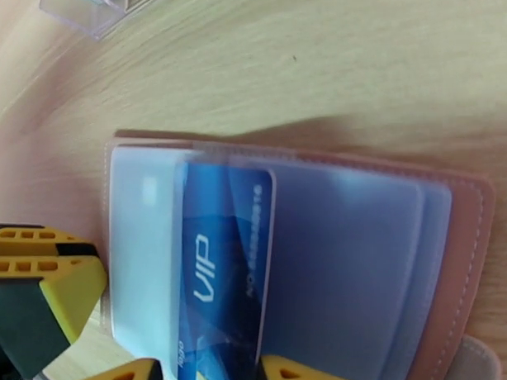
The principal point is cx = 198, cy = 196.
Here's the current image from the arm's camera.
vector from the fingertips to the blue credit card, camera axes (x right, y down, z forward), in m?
0.004, -0.049, -0.005
